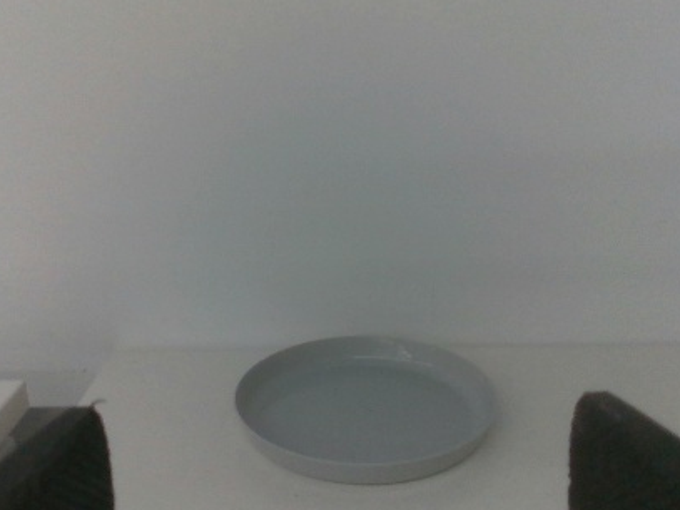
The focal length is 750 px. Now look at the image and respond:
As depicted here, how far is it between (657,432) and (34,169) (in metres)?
0.600

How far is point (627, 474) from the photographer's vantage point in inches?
3.90

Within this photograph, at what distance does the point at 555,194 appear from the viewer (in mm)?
621

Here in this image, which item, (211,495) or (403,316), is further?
(403,316)

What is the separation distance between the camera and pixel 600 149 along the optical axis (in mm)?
609

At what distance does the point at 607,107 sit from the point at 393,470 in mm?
333

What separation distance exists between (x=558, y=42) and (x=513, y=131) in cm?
7.3

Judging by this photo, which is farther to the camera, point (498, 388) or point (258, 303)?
point (258, 303)

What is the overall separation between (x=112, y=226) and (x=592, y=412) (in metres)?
0.572

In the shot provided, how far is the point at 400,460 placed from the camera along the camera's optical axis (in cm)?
45.7

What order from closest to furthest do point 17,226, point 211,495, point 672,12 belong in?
1. point 211,495
2. point 672,12
3. point 17,226

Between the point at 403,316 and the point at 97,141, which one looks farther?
the point at 403,316

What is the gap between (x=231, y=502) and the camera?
17.85 inches

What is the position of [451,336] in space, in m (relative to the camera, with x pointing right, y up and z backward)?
(0.098, -0.072, -0.664)

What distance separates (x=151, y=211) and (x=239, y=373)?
0.154 m

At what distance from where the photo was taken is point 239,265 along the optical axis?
2.109 ft

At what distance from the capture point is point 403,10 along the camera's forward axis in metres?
0.576

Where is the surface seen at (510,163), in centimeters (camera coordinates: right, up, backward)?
(13.7, 7.4, -61.3)

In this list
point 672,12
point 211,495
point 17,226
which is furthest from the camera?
point 17,226

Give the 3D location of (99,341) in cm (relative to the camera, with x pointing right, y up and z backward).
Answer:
(-21.4, -7.7, -66.8)

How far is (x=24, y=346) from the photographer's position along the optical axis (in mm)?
671

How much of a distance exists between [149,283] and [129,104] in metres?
0.152

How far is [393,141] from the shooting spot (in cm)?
60.7
